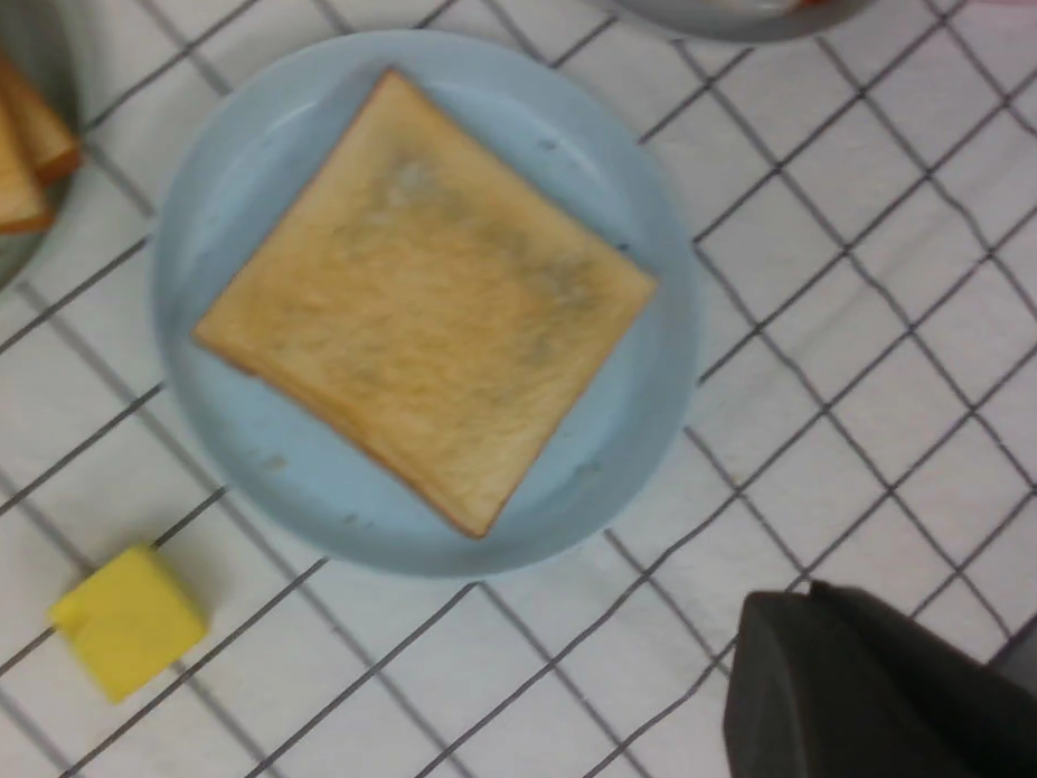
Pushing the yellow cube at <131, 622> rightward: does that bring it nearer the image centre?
yes

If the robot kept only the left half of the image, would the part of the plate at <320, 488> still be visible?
yes

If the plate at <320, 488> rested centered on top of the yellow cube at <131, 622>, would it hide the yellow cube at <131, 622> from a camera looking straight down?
yes

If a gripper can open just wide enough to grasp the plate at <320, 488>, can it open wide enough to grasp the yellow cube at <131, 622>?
yes

